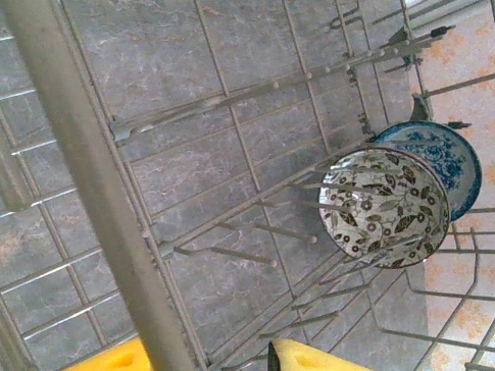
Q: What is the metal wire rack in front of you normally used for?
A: It is normally used to hold dishes while they drain and dry.
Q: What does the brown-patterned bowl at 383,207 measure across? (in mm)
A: 123
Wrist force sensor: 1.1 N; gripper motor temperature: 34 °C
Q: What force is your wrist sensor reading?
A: My wrist force sensor is reading 1.1 N.
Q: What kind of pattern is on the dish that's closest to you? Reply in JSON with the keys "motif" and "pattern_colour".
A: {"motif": "leaves and flowers", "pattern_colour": "dark brown"}
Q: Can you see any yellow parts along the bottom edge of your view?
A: Yes, there are.
